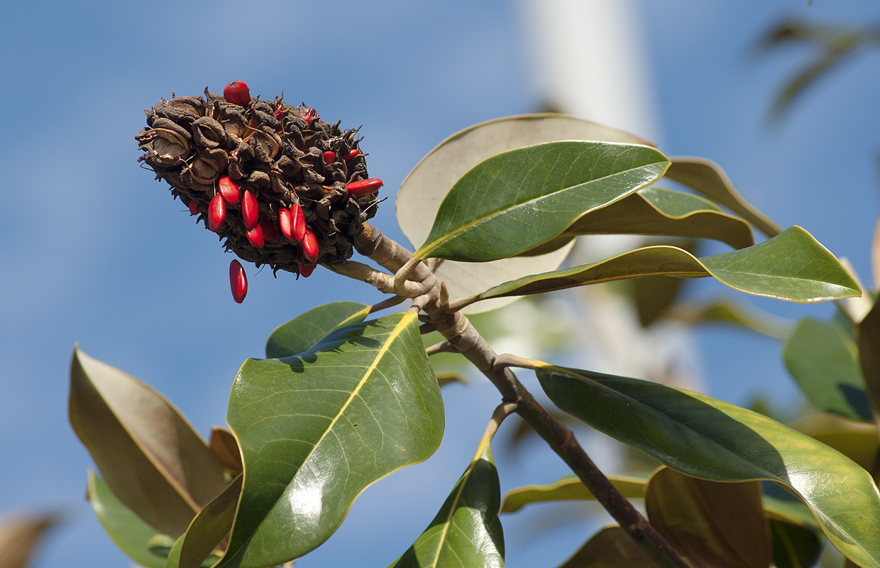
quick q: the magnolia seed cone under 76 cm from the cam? yes
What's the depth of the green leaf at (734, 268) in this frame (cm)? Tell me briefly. The green leaf at (734, 268) sits about 37.5 cm away.
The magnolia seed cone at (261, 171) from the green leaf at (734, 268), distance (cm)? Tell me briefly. approx 17.6 cm
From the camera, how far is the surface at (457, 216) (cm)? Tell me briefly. 41.4 cm from the camera.
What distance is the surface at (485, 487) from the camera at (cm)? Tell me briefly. 40.8 cm or so.
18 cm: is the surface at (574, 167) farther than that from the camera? yes
